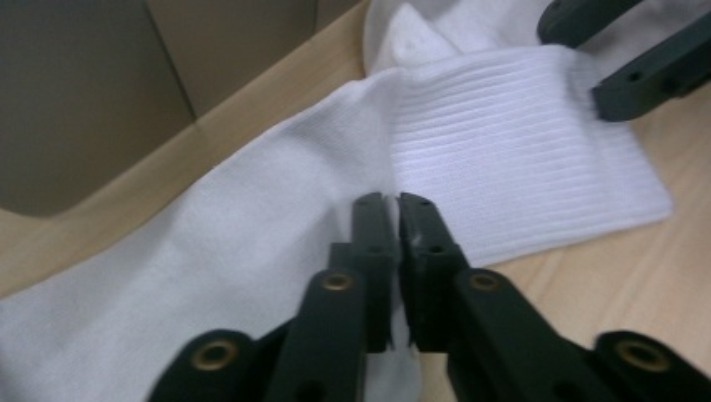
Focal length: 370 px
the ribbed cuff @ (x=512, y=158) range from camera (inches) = 4.8
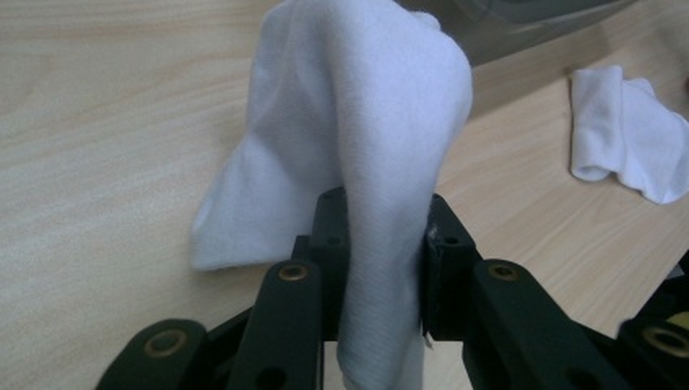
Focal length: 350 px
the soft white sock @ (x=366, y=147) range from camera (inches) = 3.1
